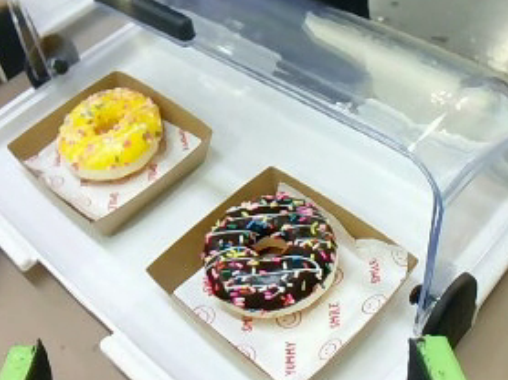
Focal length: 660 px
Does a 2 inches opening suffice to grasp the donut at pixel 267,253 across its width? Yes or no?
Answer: no
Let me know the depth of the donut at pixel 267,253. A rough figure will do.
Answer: 18 inches
